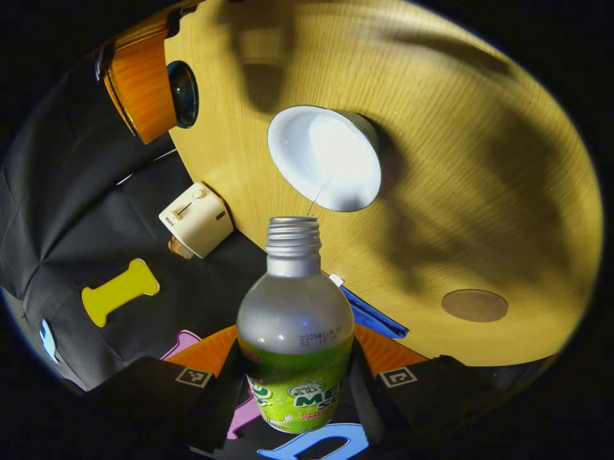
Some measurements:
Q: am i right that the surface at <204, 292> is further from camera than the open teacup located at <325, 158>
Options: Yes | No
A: Yes
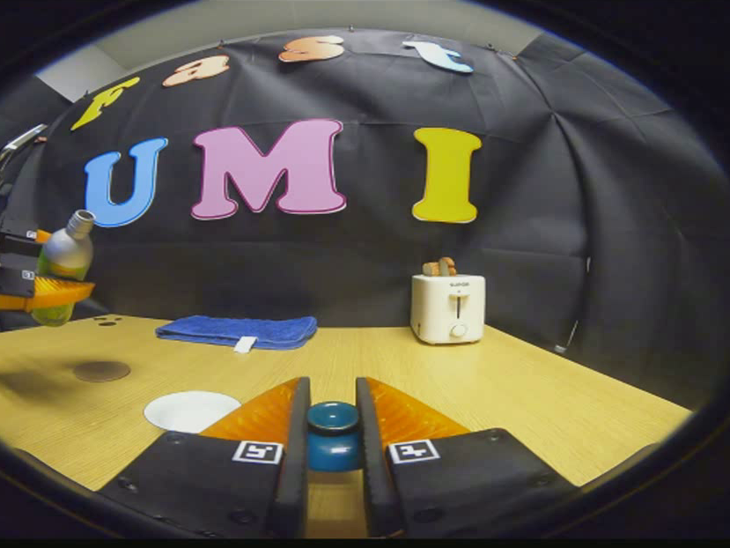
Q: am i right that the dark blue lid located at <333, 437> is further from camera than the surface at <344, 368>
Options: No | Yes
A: No
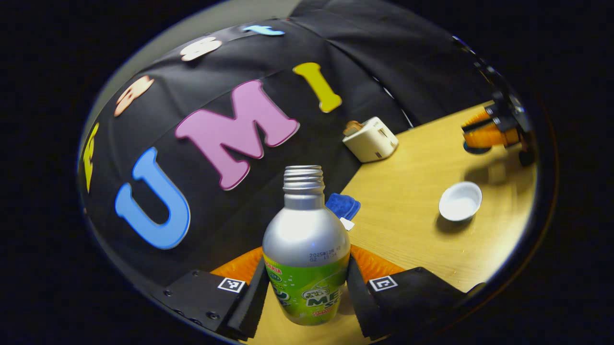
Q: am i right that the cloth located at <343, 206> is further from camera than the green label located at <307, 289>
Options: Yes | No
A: Yes
